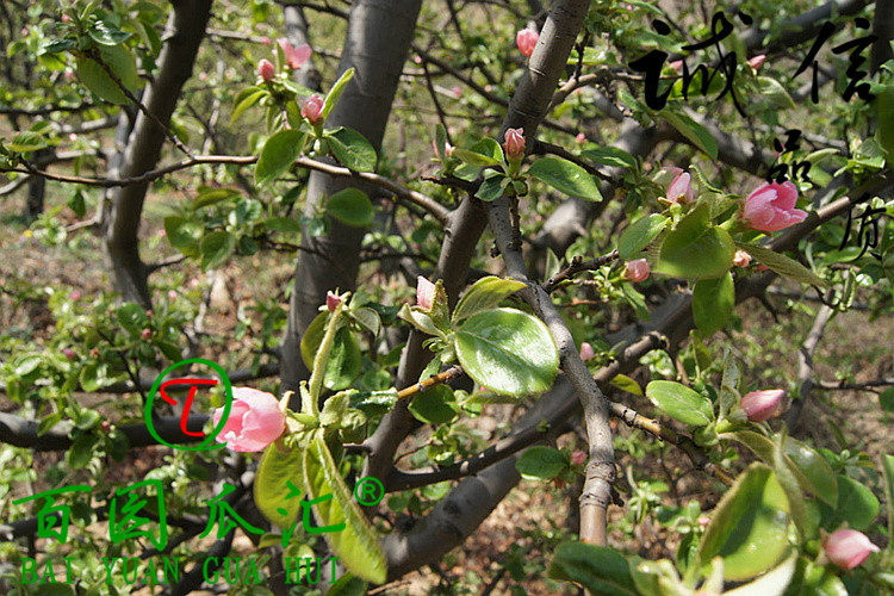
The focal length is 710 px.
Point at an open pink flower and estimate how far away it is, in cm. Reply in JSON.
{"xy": [773, 206], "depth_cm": 30.9}
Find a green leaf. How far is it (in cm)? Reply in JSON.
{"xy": [342, 511], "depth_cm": 24.8}
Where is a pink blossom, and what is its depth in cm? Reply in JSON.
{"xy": [250, 421], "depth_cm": 28.2}
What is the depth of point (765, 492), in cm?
24.2
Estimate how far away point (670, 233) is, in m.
0.301
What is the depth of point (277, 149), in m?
0.392
